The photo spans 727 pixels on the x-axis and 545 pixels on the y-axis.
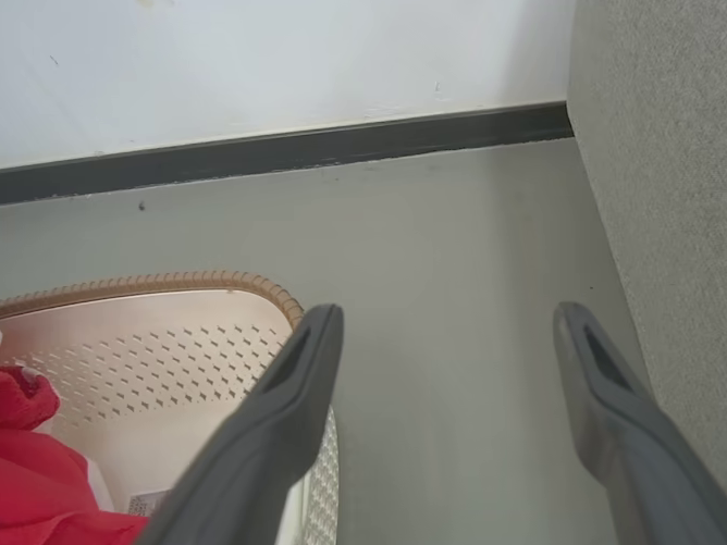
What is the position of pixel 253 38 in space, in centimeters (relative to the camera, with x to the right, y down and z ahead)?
(-10.2, -22.1, 55.0)

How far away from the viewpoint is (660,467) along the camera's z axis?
65mm

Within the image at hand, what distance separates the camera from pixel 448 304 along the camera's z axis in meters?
0.495

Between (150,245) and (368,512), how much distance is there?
39.3cm

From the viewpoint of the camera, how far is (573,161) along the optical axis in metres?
0.559

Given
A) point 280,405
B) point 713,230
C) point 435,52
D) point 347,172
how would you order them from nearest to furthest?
point 280,405
point 713,230
point 435,52
point 347,172

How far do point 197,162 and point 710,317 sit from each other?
589 millimetres

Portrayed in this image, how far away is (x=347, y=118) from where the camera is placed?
1.995 feet

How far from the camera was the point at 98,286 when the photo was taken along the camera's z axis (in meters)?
0.390

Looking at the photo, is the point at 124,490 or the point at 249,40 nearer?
the point at 124,490

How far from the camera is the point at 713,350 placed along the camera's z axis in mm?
203

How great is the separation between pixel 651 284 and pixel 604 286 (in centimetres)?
19.4

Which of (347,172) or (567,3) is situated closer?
(567,3)

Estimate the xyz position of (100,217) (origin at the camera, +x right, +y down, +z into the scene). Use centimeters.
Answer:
(-30.0, -6.3, 69.3)

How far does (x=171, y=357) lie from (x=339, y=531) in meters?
0.183

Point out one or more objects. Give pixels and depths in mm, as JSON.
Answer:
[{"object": "basket", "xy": [142, 350], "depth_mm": 433}]

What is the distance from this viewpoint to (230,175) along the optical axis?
0.677 metres

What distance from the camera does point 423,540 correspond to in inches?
14.91
